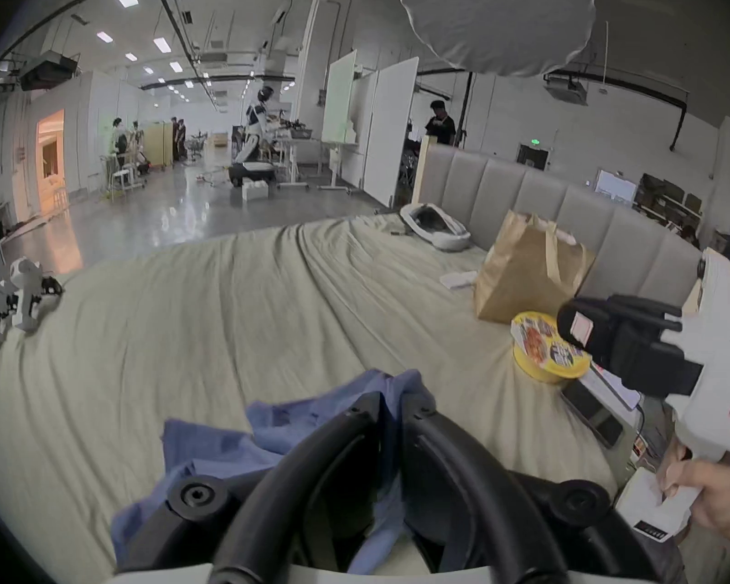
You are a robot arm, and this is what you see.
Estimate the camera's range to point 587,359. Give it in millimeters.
About 381 millimeters from the camera.

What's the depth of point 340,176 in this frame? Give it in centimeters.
It's roughly 412.5 centimeters from the lens.

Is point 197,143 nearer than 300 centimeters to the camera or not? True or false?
False.

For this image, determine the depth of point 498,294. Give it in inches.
It's roughly 19.7 inches from the lens.

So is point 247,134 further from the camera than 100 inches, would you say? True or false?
True.

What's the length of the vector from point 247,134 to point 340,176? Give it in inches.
Estimated: 66.7 inches.

